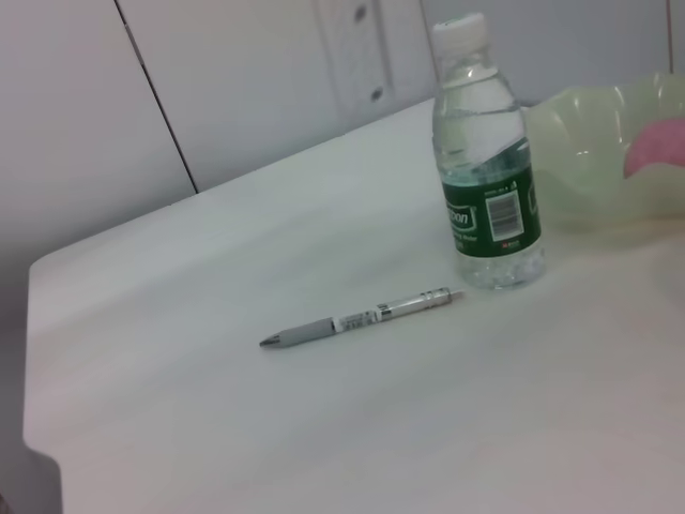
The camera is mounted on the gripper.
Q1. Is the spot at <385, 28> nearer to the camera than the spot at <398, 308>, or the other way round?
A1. spot at <398, 308>

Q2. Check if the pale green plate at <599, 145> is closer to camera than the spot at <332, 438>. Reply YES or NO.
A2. NO

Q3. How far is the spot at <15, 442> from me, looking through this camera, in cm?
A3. 86.7

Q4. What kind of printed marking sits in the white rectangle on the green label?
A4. A barcode

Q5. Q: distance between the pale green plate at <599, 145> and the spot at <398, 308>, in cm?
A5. 27.6

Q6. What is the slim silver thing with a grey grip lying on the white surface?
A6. It is a pen, or possibly a mechanical pencil.

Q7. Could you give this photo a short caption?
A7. A pen and a small bottle of water rest on a white tabletop beside a pale green dish.

